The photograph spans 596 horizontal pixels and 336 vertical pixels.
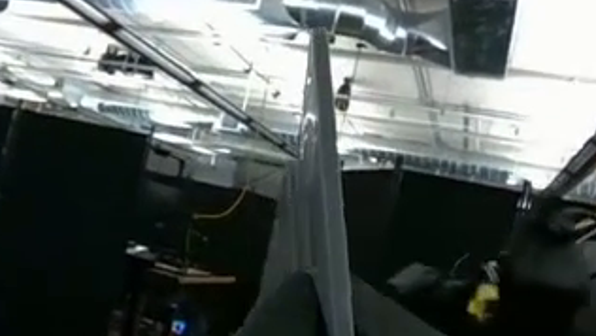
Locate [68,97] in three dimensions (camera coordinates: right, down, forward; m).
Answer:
(-1.978, -0.608, 5.167)

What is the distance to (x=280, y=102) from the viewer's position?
515.0cm

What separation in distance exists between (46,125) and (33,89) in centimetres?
202.7

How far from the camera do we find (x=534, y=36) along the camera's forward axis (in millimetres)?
3414

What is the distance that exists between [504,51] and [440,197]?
125.7 cm

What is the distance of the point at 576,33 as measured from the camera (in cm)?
325.2

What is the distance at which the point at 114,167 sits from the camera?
3.338 m

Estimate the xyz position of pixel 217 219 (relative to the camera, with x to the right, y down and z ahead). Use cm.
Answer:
(-64.7, 41.5, 484.3)

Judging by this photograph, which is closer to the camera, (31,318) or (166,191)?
(31,318)

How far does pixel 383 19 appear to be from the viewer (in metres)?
3.646

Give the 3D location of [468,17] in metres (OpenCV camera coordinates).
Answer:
(0.843, -0.745, 3.114)

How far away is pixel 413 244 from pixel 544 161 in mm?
2717

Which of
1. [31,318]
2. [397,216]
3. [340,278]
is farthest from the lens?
[31,318]

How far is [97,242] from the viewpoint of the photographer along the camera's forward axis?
3.267 meters

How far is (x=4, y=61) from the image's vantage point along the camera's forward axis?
511.7 centimetres

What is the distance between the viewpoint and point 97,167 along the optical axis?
3.330 meters

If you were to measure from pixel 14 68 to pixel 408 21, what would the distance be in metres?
3.404

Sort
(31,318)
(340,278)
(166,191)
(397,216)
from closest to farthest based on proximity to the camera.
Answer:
(340,278) → (397,216) → (31,318) → (166,191)

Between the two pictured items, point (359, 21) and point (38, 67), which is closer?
point (359, 21)

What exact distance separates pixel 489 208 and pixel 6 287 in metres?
2.505

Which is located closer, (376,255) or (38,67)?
(376,255)

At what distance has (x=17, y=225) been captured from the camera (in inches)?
128.05

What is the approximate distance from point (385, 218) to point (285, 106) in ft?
8.997
